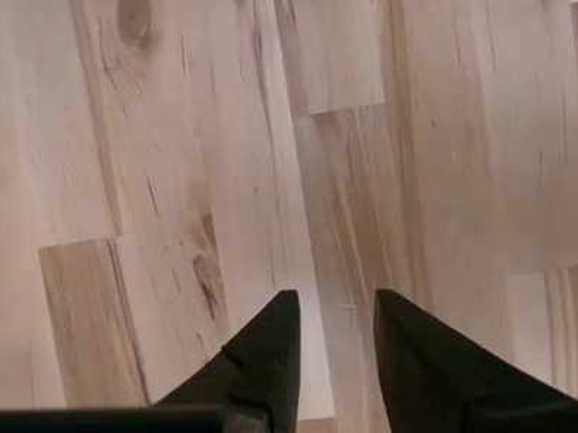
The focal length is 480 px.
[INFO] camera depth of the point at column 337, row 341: 22.4 centimetres
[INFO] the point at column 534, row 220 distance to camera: 21.7 centimetres
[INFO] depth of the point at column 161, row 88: 22.7 centimetres
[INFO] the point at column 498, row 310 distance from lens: 21.9 centimetres
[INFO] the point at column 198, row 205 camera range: 22.7 centimetres
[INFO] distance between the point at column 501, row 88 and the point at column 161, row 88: 15.7 centimetres
